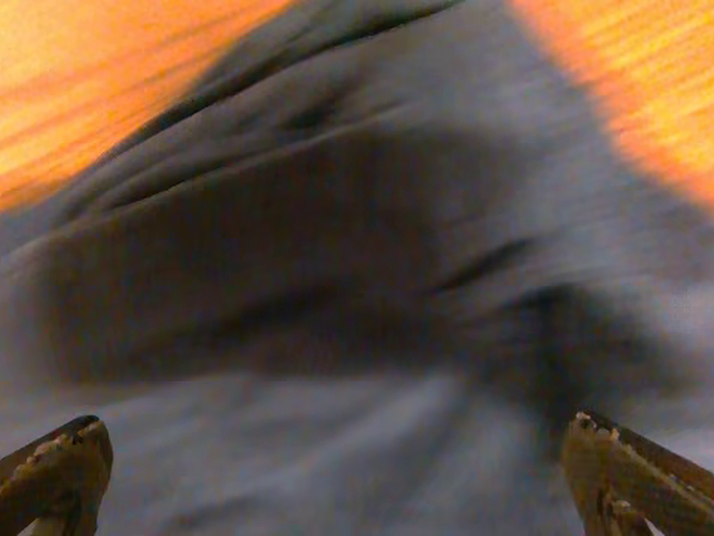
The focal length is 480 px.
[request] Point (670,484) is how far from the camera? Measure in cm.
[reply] 7.0
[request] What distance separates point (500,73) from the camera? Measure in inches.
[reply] 7.8
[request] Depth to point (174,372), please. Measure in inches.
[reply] 8.0
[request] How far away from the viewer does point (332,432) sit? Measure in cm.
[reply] 19.8
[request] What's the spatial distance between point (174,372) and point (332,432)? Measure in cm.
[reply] 7.1
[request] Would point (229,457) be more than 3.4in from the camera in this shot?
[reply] yes
